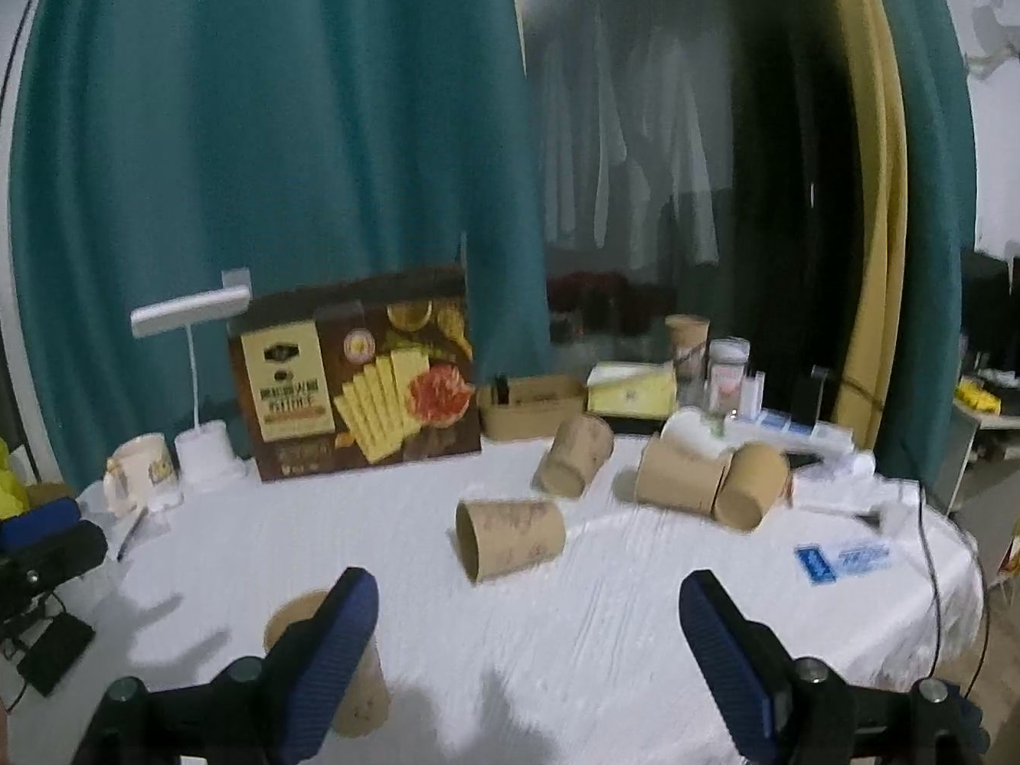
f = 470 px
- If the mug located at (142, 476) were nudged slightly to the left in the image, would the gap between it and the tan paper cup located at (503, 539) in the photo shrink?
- No.
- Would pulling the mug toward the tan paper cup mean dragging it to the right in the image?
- Yes.
